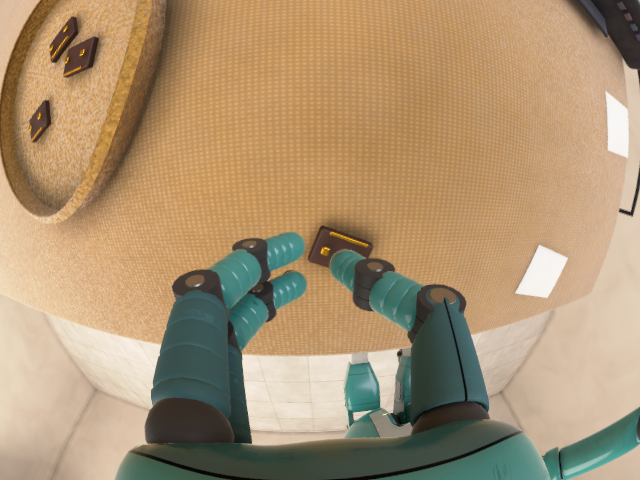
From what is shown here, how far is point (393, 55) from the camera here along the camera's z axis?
0.522 ft

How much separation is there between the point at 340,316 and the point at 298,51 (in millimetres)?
267

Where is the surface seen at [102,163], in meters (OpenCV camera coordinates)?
(-0.193, -0.068, 0.145)

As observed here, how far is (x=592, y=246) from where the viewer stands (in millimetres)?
254

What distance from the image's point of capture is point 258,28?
0.476ft

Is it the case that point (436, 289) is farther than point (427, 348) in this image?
Yes

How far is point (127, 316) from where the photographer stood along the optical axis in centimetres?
25.7

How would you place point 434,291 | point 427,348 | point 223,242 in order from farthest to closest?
point 223,242 → point 434,291 → point 427,348

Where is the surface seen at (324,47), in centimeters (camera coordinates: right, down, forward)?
(0.4, -16.0, 15.6)

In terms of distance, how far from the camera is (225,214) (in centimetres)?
21.0

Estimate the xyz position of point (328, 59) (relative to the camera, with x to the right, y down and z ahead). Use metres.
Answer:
(0.007, -0.149, 0.161)

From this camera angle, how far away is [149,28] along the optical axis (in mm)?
107

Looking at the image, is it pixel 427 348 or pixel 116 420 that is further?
pixel 116 420

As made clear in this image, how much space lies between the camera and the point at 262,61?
15.9 cm

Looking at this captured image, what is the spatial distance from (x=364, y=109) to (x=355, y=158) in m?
0.044

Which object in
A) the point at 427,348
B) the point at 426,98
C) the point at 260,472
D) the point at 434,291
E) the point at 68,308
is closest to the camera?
the point at 260,472

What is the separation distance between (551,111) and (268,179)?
35.1 cm

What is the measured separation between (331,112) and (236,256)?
0.487 feet

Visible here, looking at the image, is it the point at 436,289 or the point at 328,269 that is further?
the point at 328,269

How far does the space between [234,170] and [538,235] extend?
0.380 metres

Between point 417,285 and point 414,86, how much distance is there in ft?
0.586

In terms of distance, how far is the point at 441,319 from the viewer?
0.225 feet

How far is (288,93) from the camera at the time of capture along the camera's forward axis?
0.172m
